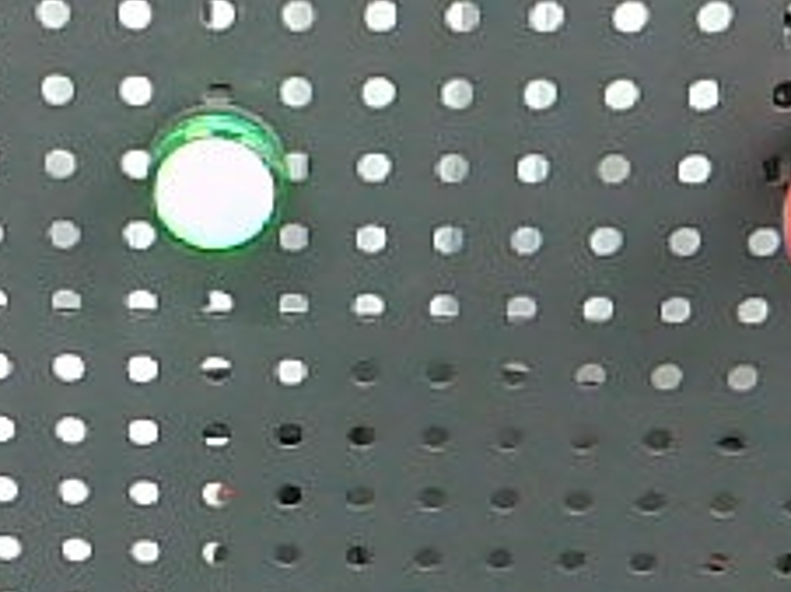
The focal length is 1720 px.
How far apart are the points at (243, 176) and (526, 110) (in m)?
0.057
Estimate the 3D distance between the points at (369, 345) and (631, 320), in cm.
5.4
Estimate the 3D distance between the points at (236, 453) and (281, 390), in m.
0.018
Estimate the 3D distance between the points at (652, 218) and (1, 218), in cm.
13.2
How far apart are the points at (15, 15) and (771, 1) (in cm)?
14.5
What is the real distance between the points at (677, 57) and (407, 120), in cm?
5.3
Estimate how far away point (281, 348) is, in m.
0.364
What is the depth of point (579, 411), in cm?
36.6
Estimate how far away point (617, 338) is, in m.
0.358
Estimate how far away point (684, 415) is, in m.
0.366
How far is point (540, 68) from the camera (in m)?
0.332
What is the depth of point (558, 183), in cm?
34.3
